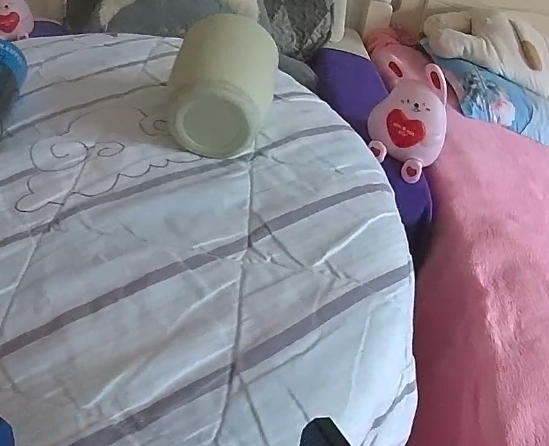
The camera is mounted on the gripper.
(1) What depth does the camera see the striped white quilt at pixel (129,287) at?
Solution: The camera is 0.185 metres from the striped white quilt at pixel (129,287).
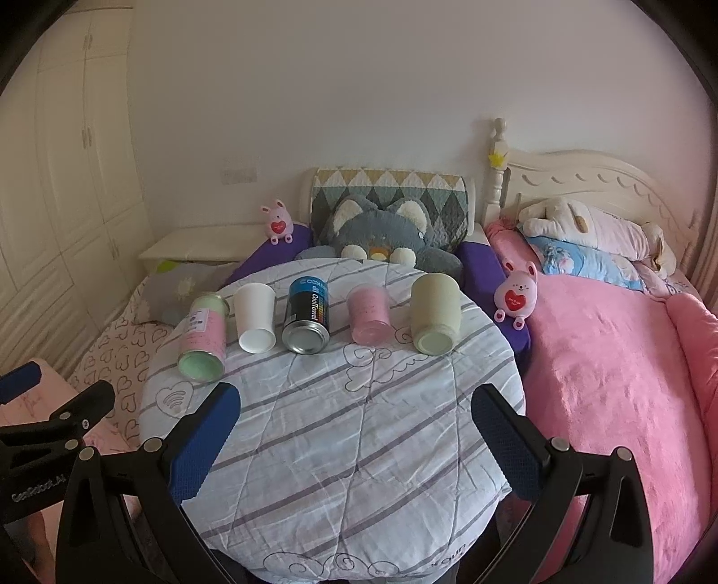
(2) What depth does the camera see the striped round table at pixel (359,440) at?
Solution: The camera is 0.268 metres from the striped round table at pixel (359,440).
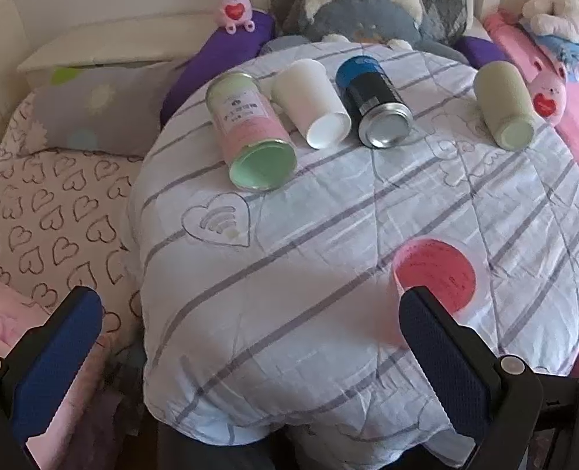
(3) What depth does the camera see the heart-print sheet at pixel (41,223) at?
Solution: The camera is 0.836 metres from the heart-print sheet at pixel (41,223).
